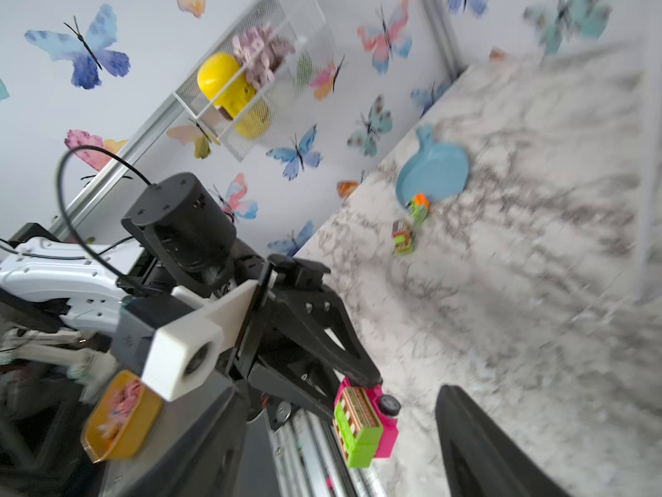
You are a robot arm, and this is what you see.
The straight-line distance between the truck at (362,424) and the surface at (238,119) is 45.7 centimetres.
Between the surface at (171,353) and the truck at (362,424), the one more in the foreground is the surface at (171,353).
Comparing the surface at (344,136) and the surface at (21,57), the more distant object is the surface at (344,136).
The 3D distance between the surface at (344,136) and the surface at (285,326) comes to 63.7 centimetres.
When the surface at (285,326) and the surface at (591,75) are compared by distance to the camera, the closer is the surface at (285,326).
